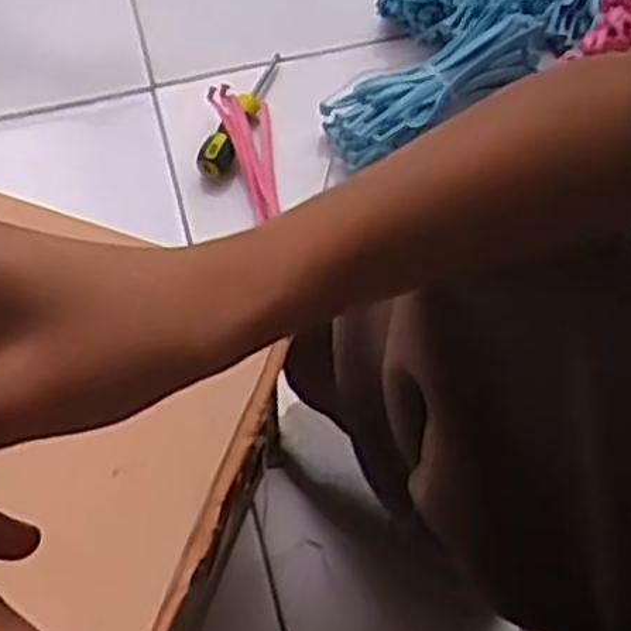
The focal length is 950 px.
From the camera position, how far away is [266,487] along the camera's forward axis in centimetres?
71.5

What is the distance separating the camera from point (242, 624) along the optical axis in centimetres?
68.7

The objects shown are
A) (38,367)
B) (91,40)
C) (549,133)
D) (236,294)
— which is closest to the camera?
(38,367)

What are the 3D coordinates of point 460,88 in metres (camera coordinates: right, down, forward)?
(0.128, -0.201, 0.837)

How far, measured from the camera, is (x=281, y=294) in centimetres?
24.8

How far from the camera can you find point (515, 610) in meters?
0.481

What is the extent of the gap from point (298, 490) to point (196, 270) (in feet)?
1.626

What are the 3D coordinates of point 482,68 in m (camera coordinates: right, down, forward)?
(0.147, -0.219, 0.837)

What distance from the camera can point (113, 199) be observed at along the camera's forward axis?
962 millimetres

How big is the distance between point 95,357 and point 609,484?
28.1 centimetres

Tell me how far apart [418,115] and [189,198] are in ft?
0.719

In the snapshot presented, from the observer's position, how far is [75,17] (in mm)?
1443

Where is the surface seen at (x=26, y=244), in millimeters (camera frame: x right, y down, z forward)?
(-68, -17, 220)

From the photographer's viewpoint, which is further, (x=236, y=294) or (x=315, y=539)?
(x=315, y=539)

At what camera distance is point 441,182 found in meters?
0.285

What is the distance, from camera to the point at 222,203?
2.807 ft

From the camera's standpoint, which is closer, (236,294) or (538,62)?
(236,294)

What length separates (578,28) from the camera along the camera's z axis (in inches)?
35.68

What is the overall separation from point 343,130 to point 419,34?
14.8 centimetres

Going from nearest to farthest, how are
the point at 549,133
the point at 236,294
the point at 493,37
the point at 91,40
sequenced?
the point at 236,294 < the point at 549,133 < the point at 493,37 < the point at 91,40

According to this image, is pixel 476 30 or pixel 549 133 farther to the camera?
pixel 476 30

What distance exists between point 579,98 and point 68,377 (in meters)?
0.198

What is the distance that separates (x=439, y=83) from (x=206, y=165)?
217mm
